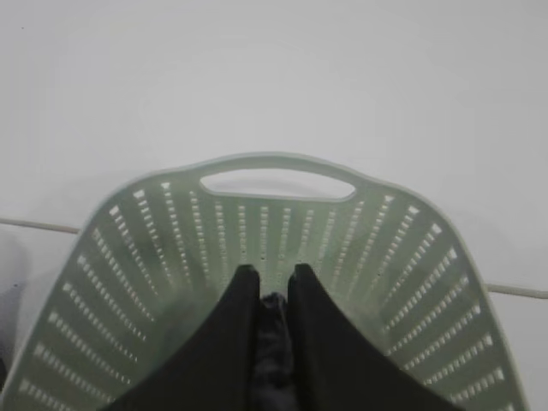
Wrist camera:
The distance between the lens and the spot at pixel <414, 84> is 36.3cm.
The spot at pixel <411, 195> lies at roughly 17.3cm from the camera.
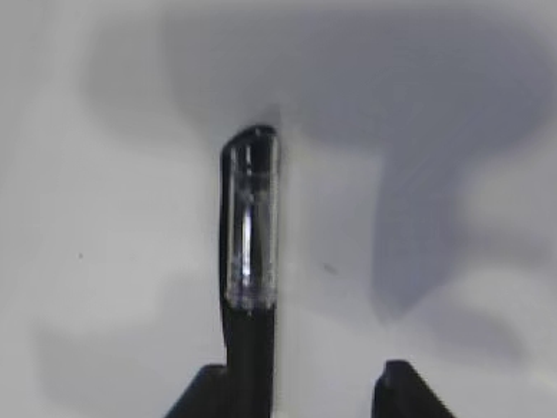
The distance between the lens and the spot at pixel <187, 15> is 14.4cm.
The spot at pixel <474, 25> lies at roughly 11.7cm from the camera.
